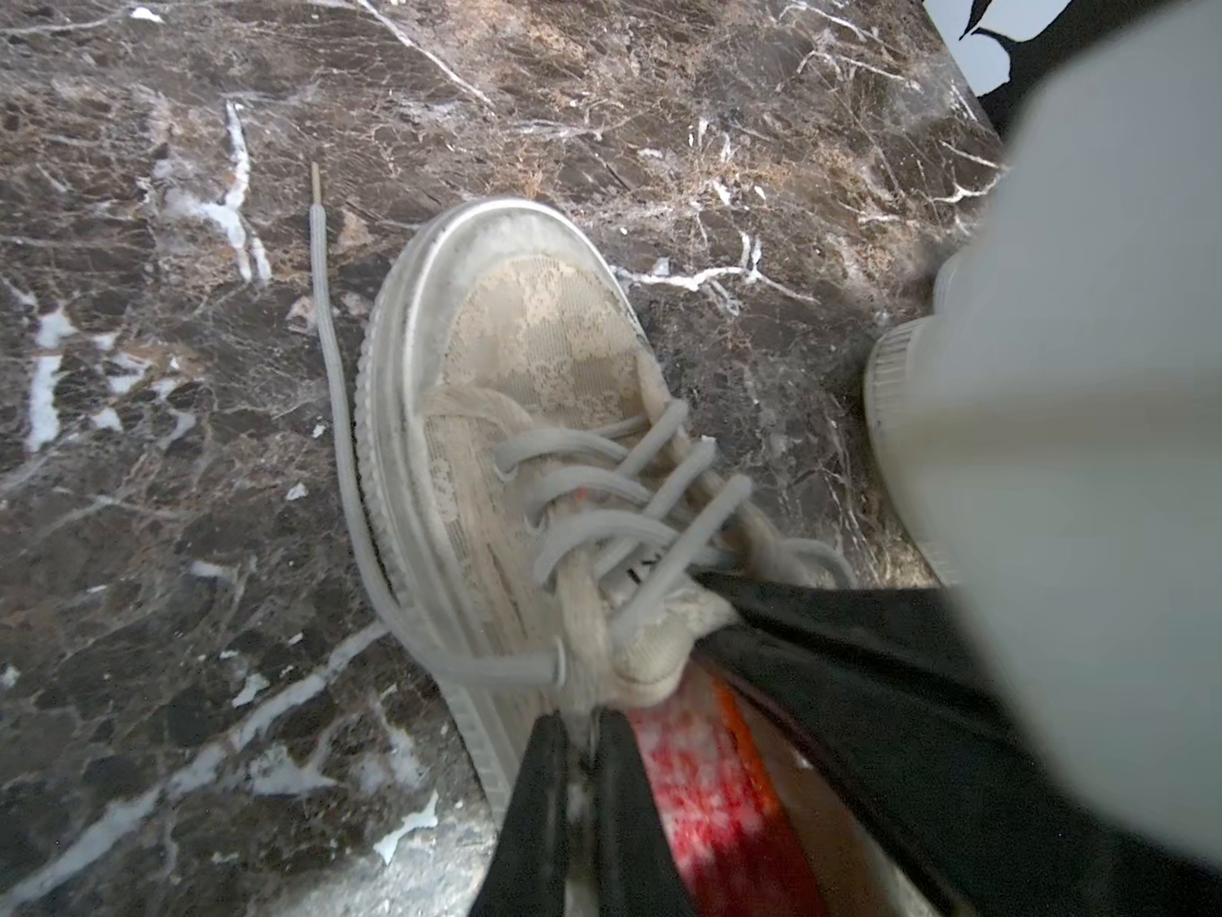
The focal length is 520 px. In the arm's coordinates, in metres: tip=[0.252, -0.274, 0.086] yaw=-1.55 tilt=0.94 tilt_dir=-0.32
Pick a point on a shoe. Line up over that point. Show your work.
Shoe: pixel (548, 501)
Where the gripper would land: (525, 725)
Error right in the image: about -0.004 m
Error up in the image: about 0.042 m
Image right, in the arm's axes = (cos(yaw), sin(yaw)) = (cos(-1.55), sin(-1.55)) = (0.021, -1.000)
Image up, in the arm's axes = (-sin(yaw), cos(yaw)) = (1.000, 0.021)
Move = error right * image right + error up * image up = -0.004 * (0.021, -1.000) + 0.042 * (1.000, 0.021) = (0.042, 0.005) m
New position = tip + move = (0.252, -0.274) + (0.042, 0.005) = (0.294, -0.269) m
Length of the move = sqrt(0.042^2 + 0.005^2) = 0.042 m
Lined up before moving (within 0.02 m)? 0.042 >= 0.02, so no
